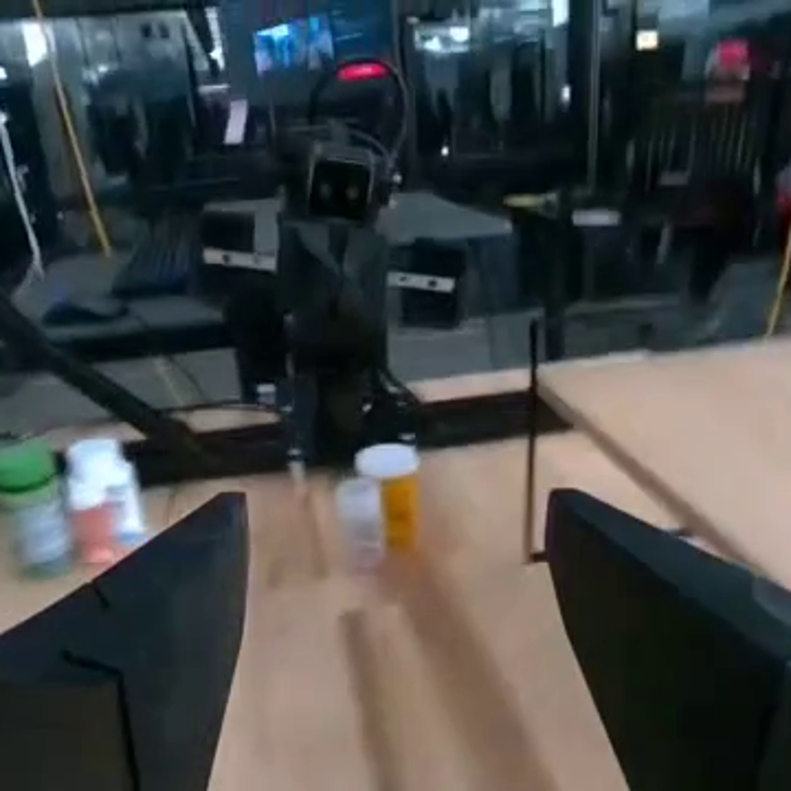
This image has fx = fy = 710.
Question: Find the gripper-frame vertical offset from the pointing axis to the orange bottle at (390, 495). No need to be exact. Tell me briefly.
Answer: Shift 20 centimeters down.

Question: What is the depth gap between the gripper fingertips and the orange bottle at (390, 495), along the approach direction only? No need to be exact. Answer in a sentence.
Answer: The along-axis distance from the fingertips to the orange bottle at (390, 495) works out to 37 centimeters.

